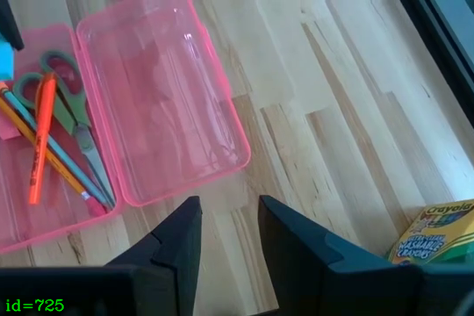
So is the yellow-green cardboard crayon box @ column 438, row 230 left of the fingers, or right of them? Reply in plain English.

Right, as far as I can tell.

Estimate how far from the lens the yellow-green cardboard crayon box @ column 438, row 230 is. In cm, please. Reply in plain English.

About 25.3 cm from the camera.

